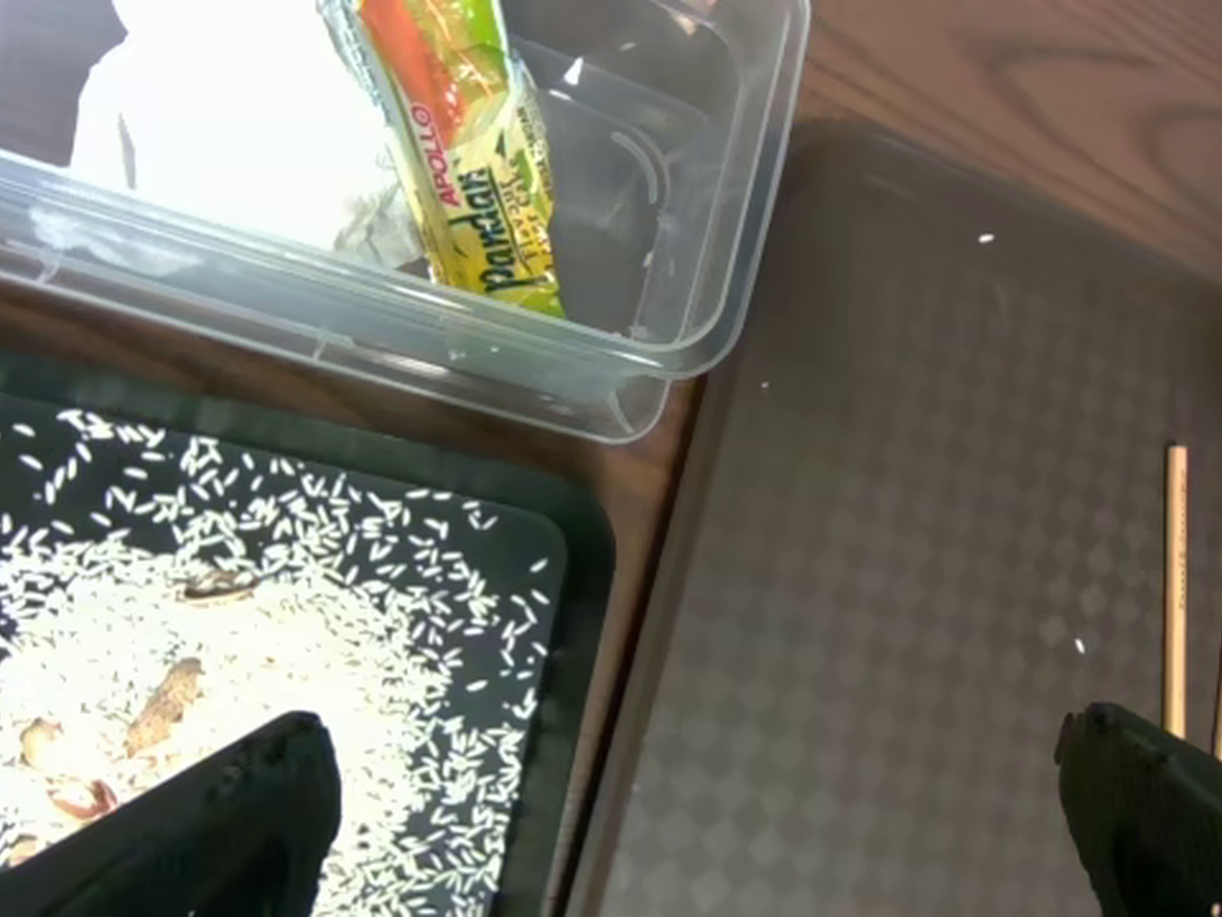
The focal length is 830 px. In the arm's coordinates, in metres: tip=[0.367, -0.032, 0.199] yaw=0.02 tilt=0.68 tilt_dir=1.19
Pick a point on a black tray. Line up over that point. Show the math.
Black tray: pixel (507, 533)
Where the gripper would land: (513, 643)
Gap right in the image ≈ -0.003 m
Gap up in the image ≈ 0.038 m
Image right, in the arm's axes = (cos(yaw), sin(yaw)) = (cos(0.02), sin(0.02)) = (1.000, 0.020)
Image up, in the arm's axes = (-sin(yaw), cos(yaw)) = (-0.020, 1.000)
Move = gap right × image right + gap up × image up = -0.003 × (1.000, 0.020) + 0.038 × (-0.020, 1.000) = (-0.004, 0.038) m
New position = tip + move = (0.367, -0.032) + (-0.004, 0.038) = (0.363, 0.006) m
Length of the move = √((-0.004)² + 0.038²) = 0.038 m
Lined up before moving (within 0.02 m)? 0.038 ≥ 0.02, so no
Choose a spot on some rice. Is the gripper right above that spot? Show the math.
Rice: pixel (255, 638)
Where the gripper would land: (513, 643)
Gap right in the image ≈ -0.082 m
Gap up in the image ≈ 0.002 m
Image right, in the arm's axes = (cos(yaw), sin(yaw)) = (cos(0.02), sin(0.02)) = (1.000, 0.020)
Image up, in the arm's axes = (-sin(yaw), cos(yaw)) = (-0.020, 1.000)
Move = gap right × image right + gap up × image up = -0.082 × (1.000, 0.020) + 0.002 × (-0.020, 1.000) = (-0.082, 0.000) m
New position = tip + move = (0.367, -0.032) + (-0.082, 0.000) = (0.285, -0.032) m
Length of the move = √((-0.082)² + 0.000²) = 0.082 m
Lined up (within 0.02 m)? 0.082 ≥ 0.02, so no
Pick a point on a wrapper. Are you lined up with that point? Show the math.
Wrapper: pixel (444, 166)
Where the gripper would land: (513, 643)
Gap right in the image ≈ -0.033 m
Gap up in the image ≈ 0.156 m
Image right, in the arm's axes = (cos(yaw), sin(yaw)) = (cos(0.02), sin(0.02)) = (1.000, 0.020)
Image up, in the arm's axes = (-sin(yaw), cos(yaw)) = (-0.020, 1.000)
Move = gap right × image right + gap up × image up = -0.033 × (1.000, 0.020) + 0.156 × (-0.020, 1.000) = (-0.036, 0.155) m
New position = tip + move = (0.367, -0.032) + (-0.036, 0.155) = (0.331, 0.123) m
Length of the move = √((-0.036)² + 0.155²) = 0.159 m
Lined up (within 0.02 m)? 0.159 ≥ 0.02, so no
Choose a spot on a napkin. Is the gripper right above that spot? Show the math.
Napkin: pixel (217, 131)
Where the gripper would land: (513, 643)
Gap right in the image ≈ -0.105 m
Gap up in the image ≈ 0.167 m
Image right, in the arm's axes = (cos(yaw), sin(yaw)) = (cos(0.02), sin(0.02)) = (1.000, 0.020)
Image up, in the arm's axes = (-sin(yaw), cos(yaw)) = (-0.020, 1.000)
Move = gap right × image right + gap up × image up = -0.105 × (1.000, 0.020) + 0.167 × (-0.020, 1.000) = (-0.108, 0.165) m
New position = tip + move = (0.367, -0.032) + (-0.108, 0.165) = (0.259, 0.133) m
Length of the move = √((-0.108)² + 0.165²) = 0.197 m
Lined up (within 0.02 m)? 0.197 ≥ 0.02, so no
